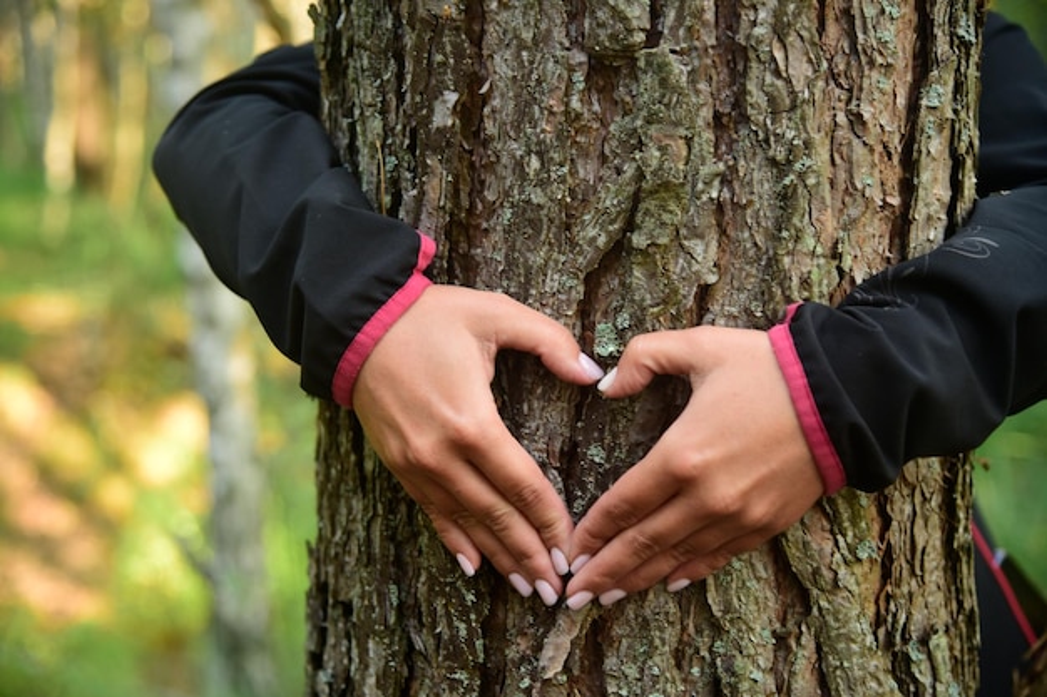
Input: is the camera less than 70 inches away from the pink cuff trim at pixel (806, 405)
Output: yes
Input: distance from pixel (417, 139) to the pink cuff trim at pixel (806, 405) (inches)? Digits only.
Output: 11.2
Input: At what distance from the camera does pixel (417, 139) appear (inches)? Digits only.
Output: 32.9
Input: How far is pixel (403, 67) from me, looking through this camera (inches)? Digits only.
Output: 33.0
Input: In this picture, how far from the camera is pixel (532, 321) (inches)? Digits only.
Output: 30.9
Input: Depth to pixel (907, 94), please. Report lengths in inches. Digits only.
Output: 31.8
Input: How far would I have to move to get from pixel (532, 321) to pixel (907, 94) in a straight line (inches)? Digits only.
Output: 10.1
